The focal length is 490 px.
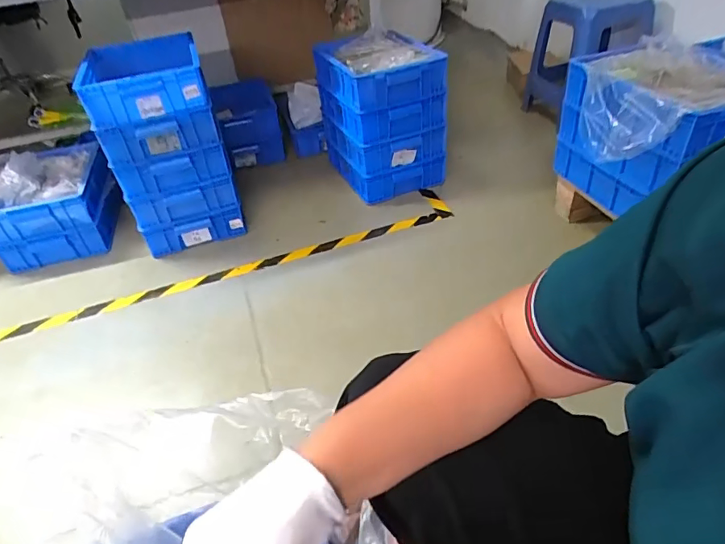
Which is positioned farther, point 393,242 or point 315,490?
point 393,242

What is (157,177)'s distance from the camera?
1296mm

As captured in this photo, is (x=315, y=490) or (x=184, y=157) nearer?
(x=315, y=490)

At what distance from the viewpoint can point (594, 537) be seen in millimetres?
472

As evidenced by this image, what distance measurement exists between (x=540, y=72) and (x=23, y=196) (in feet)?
6.142

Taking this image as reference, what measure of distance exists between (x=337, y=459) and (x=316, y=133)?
156.5cm

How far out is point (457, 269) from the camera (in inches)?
55.25

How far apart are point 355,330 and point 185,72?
2.529 ft

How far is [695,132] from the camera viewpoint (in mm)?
956

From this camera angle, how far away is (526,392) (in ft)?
1.288

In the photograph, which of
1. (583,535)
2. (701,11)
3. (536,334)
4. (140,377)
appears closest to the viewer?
(536,334)

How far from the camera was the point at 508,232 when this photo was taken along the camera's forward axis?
4.752 feet

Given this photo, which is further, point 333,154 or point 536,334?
point 333,154

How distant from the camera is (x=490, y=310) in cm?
41.5

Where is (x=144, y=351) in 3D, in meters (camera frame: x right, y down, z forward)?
(-0.518, 0.189, 1.163)

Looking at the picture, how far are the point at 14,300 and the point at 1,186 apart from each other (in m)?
0.311

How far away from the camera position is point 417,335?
1353 mm

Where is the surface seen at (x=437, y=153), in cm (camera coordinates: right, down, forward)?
(23.2, -37.1, 152.7)

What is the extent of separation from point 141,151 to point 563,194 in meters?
1.139

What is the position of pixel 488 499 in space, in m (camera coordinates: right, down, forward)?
(0.126, 0.227, 0.489)

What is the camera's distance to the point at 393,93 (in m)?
1.350

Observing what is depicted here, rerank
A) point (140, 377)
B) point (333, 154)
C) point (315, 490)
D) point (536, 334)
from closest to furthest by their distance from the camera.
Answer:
point (315, 490)
point (536, 334)
point (140, 377)
point (333, 154)

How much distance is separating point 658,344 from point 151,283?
1.375m
